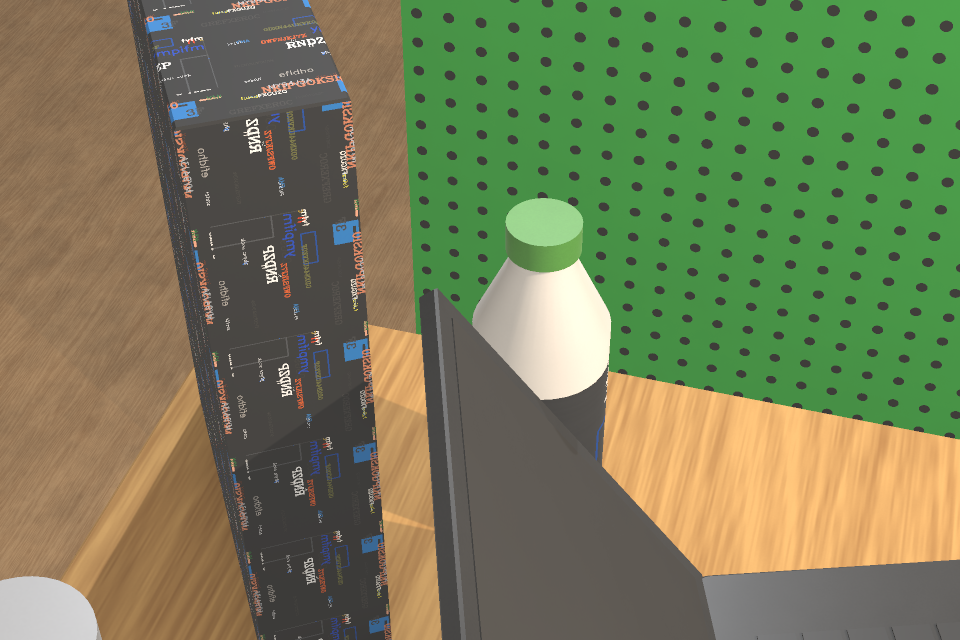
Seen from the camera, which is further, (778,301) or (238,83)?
(778,301)

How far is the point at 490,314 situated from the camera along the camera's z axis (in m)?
0.609

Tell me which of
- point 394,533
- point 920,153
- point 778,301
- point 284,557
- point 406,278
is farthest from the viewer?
point 406,278

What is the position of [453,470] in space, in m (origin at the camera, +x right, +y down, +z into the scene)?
(-0.008, 0.047, 0.477)

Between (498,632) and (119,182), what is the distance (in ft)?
6.320

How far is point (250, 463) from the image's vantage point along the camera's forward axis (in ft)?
1.768

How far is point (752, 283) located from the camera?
1.110m

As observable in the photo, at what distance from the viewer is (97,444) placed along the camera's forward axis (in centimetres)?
187.4

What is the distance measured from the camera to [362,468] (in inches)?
21.96

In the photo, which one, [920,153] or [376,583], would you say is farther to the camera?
[920,153]

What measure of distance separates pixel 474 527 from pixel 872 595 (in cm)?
25.5

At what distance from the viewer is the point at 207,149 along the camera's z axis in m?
0.449

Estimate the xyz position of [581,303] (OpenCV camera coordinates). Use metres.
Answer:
(0.040, -0.007, 0.601)

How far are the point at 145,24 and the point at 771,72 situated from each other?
590 millimetres

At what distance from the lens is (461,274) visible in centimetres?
118.6

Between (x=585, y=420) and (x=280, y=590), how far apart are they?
0.142 meters

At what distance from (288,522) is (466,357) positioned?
0.096 metres

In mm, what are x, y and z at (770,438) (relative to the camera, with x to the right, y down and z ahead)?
(140, 57, 737)

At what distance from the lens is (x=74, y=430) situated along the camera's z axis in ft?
6.208

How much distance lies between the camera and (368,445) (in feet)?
1.807

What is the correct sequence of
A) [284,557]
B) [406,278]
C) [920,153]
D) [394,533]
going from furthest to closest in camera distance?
1. [406,278]
2. [920,153]
3. [394,533]
4. [284,557]

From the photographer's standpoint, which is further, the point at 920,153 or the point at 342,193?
the point at 920,153

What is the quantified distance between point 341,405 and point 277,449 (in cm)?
2.8
